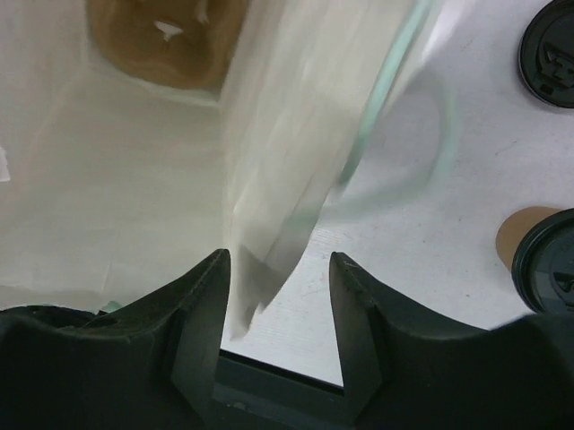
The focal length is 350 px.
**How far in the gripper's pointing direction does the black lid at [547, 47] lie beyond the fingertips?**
Around 21.1 centimetres.

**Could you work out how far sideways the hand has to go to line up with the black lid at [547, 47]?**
Right 22.1 centimetres.

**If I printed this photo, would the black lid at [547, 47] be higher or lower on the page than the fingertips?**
Higher.

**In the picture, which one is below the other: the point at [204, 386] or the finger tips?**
The point at [204, 386].

